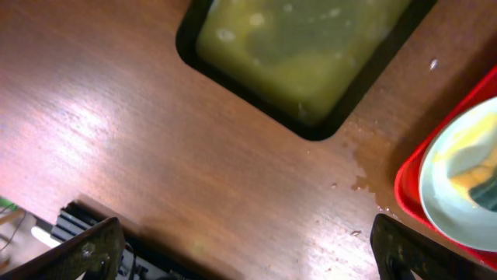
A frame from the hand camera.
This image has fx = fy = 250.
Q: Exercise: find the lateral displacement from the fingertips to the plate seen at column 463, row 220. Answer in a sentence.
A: The lateral move that lines the hand up with the plate seen at column 463, row 220 is 260mm to the right.
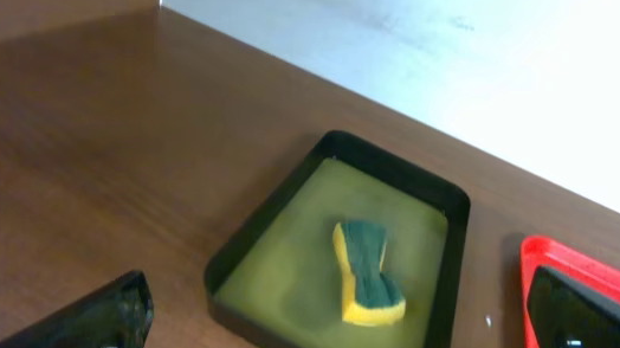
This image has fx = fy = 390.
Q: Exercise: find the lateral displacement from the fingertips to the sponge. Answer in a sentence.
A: The lateral move that lines the hand up with the sponge is 24mm to the right.
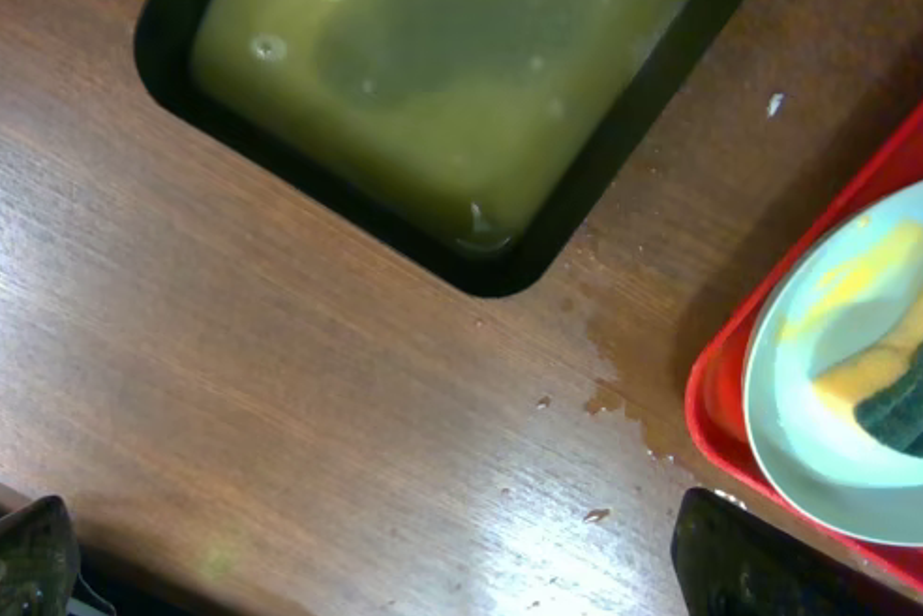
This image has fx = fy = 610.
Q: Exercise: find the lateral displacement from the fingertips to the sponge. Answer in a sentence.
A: The lateral move that lines the hand up with the sponge is 243mm to the right.
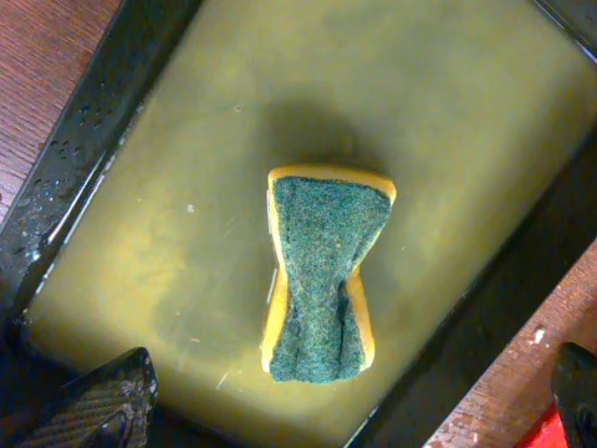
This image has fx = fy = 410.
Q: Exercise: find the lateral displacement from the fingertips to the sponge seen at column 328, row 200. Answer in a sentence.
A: The lateral move that lines the hand up with the sponge is 10mm to the left.
